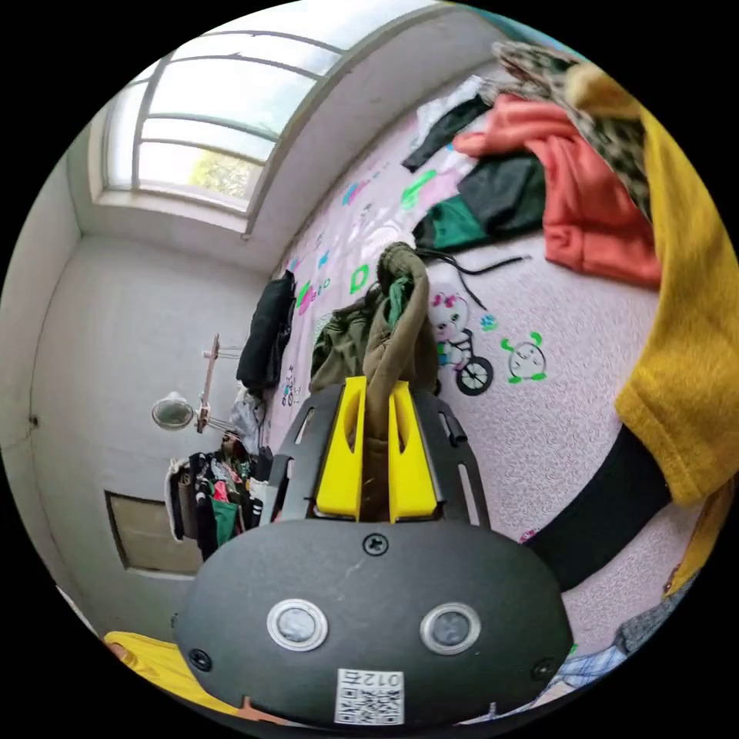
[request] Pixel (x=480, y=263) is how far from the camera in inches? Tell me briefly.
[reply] Close to 14.1in.
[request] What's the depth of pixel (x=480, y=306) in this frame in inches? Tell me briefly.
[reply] Roughly 13.7in.
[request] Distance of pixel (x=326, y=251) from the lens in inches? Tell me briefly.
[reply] 40.3in, roughly.
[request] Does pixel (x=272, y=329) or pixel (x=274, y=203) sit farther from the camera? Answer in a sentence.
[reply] Pixel (x=274, y=203) is the farther one.
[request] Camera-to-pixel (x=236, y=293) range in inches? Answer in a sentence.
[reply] Its depth is about 88.6in.
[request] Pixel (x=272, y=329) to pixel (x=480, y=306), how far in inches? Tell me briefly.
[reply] approx 45.0in
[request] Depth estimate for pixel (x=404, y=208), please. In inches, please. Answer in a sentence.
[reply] It's 22.4in away.
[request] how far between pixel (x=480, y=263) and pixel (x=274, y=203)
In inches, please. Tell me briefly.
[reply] 85.7in
